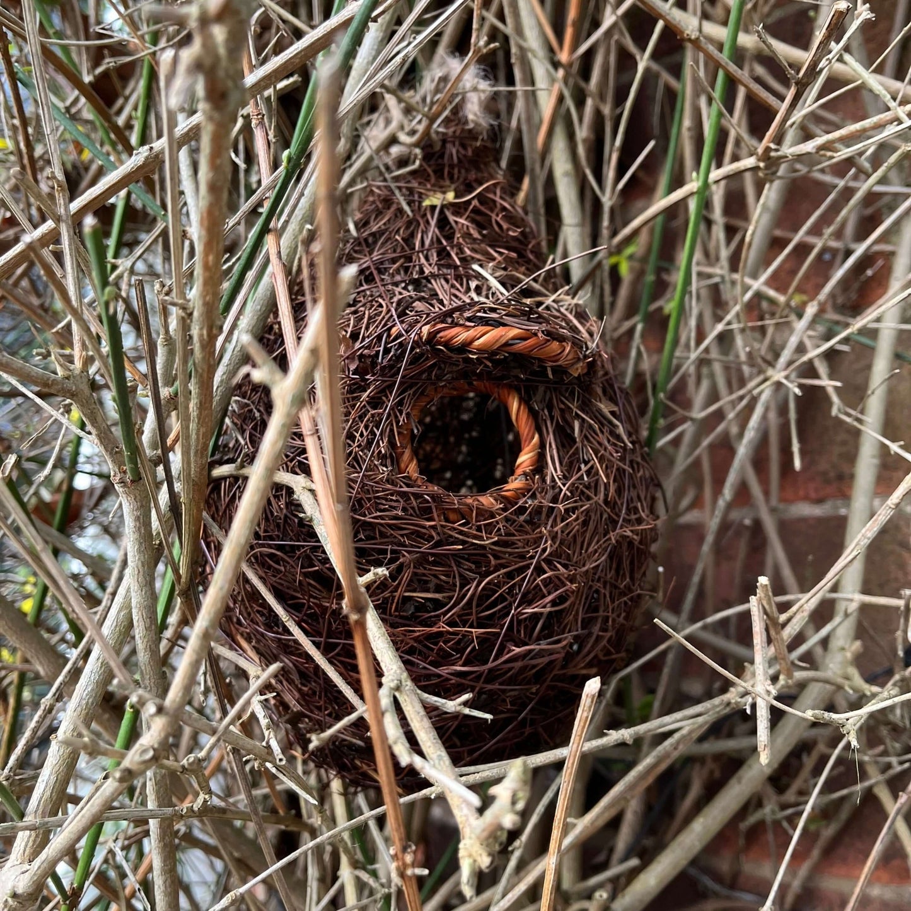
Q1. Compare the depth of the orange woven rim at pixel (507, 343) and the nest entrance hole; which is closer to the camera?
A1. orange woven rim

Q2. Guess how far the tuft of white fluff is from the lens. Answer in cm.
A2. 33.0

Q3. From this vantage point, how far off is the point at (621, 587) (cm)?
A3. 29.8

Q4. Could you tell me how far apart the orange woven rim at pixel (507, 343) and the tuft of white fluff at pixel (462, 94) really are (cm)?
A4. 9.3

Q5. From the camera, how far is the point at (517, 530) (cm)?
A5. 28.5

